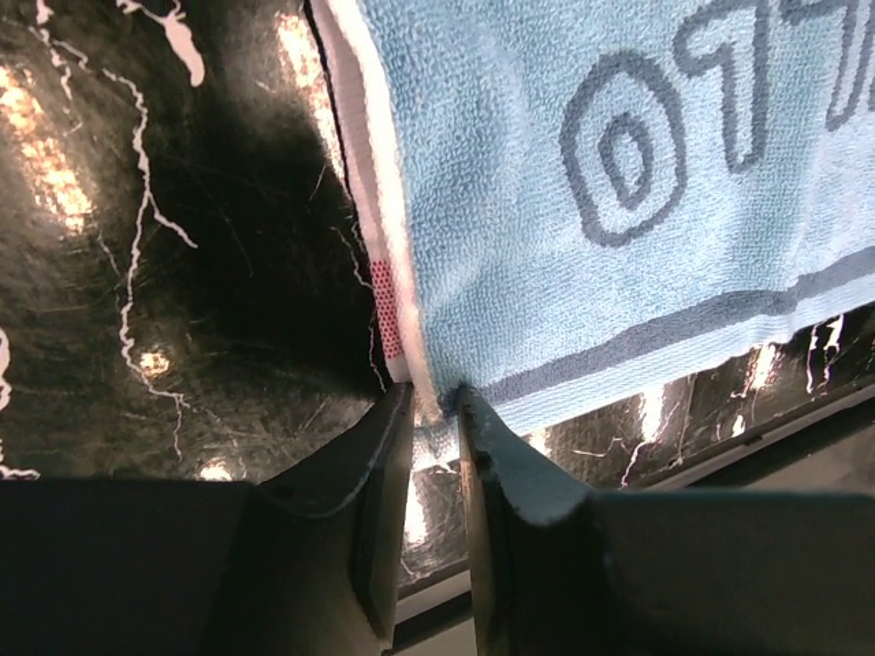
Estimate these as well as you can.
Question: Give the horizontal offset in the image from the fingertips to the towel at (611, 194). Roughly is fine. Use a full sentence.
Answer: For the fingers to line up with the towel at (611, 194), the hand should shift 5cm right.

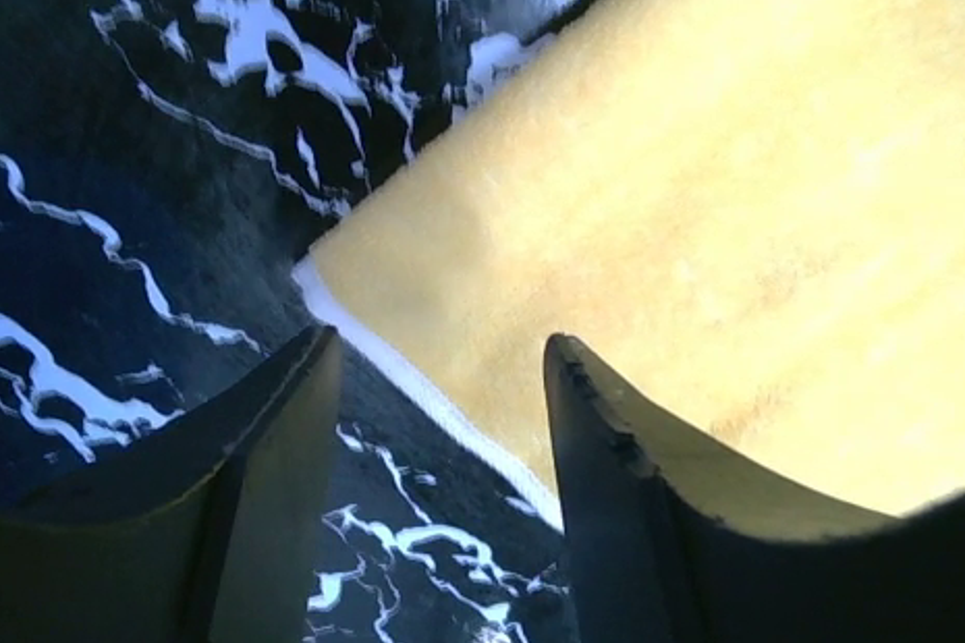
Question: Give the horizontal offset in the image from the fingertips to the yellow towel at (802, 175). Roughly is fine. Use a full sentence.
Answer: For the fingers to line up with the yellow towel at (802, 175), the hand should shift 8cm right.

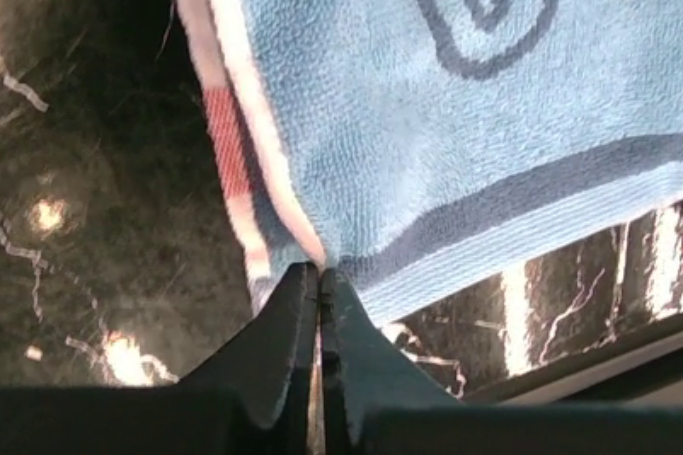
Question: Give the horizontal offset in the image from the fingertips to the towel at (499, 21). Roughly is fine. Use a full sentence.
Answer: For the fingers to line up with the towel at (499, 21), the hand should shift 4cm right.

